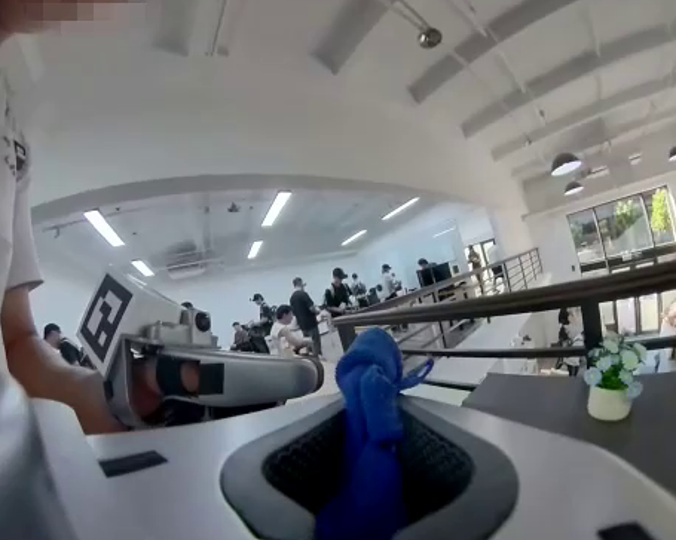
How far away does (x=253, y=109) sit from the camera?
1.68 m

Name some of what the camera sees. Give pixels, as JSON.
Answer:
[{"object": "blue cloth", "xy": [358, 503]}]

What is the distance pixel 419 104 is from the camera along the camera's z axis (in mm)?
2969

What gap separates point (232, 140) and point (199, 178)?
0.40 m

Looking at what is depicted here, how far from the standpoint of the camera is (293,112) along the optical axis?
1.87 m

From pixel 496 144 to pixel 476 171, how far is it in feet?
4.86

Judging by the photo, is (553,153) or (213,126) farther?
(553,153)

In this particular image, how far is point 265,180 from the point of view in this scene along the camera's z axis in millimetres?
1712

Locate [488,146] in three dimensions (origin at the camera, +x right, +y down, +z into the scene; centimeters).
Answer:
(336.6, -301.1, 421.5)

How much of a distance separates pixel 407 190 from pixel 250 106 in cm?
187.7

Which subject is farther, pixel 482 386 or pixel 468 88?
pixel 468 88

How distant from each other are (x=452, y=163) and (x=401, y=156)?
1.34 meters

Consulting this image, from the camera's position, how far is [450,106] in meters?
3.13

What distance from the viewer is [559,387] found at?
1.281 ft

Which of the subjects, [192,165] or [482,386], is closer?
[482,386]

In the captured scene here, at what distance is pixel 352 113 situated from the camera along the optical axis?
7.379 feet

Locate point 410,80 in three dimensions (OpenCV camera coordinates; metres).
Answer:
(0.935, -2.802, 2.668)

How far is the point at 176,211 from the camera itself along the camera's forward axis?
4197 millimetres
